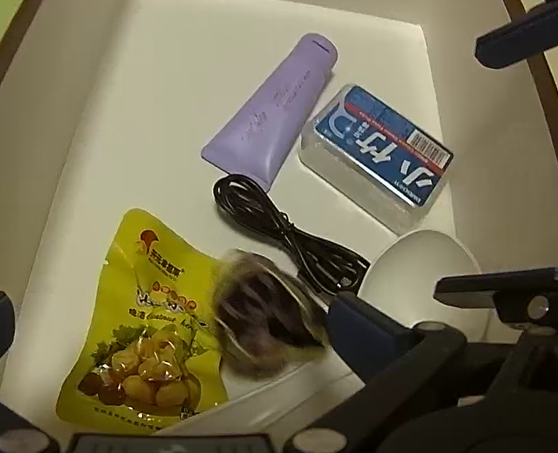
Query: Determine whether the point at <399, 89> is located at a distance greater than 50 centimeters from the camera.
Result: No
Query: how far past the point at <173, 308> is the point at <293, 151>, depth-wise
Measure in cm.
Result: 7.3 centimeters
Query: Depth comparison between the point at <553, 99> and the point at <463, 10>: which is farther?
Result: The point at <463, 10>
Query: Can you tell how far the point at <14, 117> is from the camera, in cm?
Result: 19.2 centimeters
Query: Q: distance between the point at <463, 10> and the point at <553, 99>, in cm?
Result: 12.4 centimeters
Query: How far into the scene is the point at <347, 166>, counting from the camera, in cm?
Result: 28.4 centimeters
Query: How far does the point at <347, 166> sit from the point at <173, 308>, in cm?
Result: 12.4 centimeters
